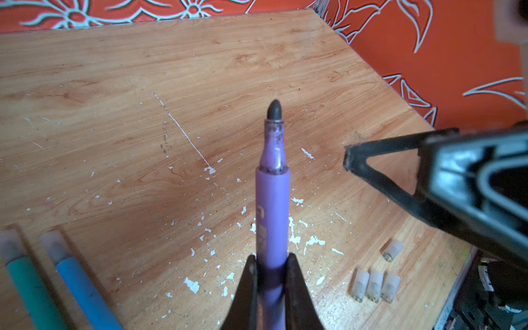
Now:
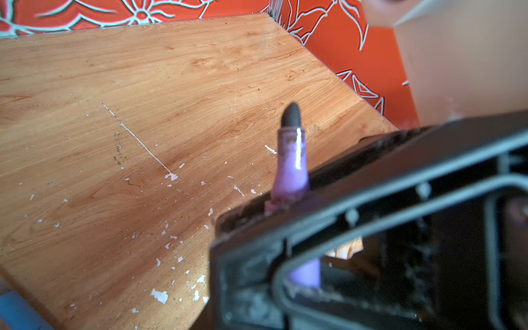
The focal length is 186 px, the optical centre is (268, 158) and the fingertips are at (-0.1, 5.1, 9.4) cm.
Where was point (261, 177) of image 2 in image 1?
[295, 181]
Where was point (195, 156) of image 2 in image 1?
[233, 152]
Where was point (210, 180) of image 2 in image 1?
[245, 178]
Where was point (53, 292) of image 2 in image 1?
[104, 263]
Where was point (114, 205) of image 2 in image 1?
[158, 191]
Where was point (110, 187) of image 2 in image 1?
[155, 173]
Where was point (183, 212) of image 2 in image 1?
[218, 207]
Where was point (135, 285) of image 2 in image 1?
[171, 270]
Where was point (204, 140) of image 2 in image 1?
[242, 137]
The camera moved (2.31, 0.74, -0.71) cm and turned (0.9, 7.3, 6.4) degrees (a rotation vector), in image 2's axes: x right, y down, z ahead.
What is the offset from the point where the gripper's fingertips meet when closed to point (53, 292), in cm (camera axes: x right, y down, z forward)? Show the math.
In image 1: (104, 263)
Lens distortion: small, but non-square pixels can throw off triangulation
Estimated depth ≈ 18.7 cm
Right of the camera ≈ -21.6 cm
Down from the camera ≈ 12.6 cm
From the fingertips = (right, down, depth) − fingertips = (-21.6, 12.6, 18.7) − (-0.1, 5.1, 9.4) = (-21.5, 7.5, 9.3) cm
Would the fingertips close on that exact spot? no
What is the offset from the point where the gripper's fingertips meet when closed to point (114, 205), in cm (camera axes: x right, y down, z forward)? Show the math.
In image 1: (158, 191)
Lens distortion: small
With the camera's turn undone = (158, 191) rotated by (-0.9, -7.3, -6.4) degrees = (128, 212)
Parallax in x = 128 − 114 = 14 px
Pixels from centre = 128 − 268 = -140 px
Depth = (focal length × move right − pixels from centre × move ahead) ÷ parallax = (186 × 2.31 − (-140) × (-0.71)) ÷ 14 = (429.66 − 99.4) ÷ 14 = 330.26 ÷ 14 = 23.6 cm
Right of the camera ≈ -19.6 cm
Down from the camera ≈ 5.6 cm
From the fingertips = (right, down, depth) − fingertips = (-19.6, 5.6, 23.6) − (-0.1, 5.1, 9.4) = (-19.5, 0.5, 14.2) cm
Would the fingertips close on that exact spot? no
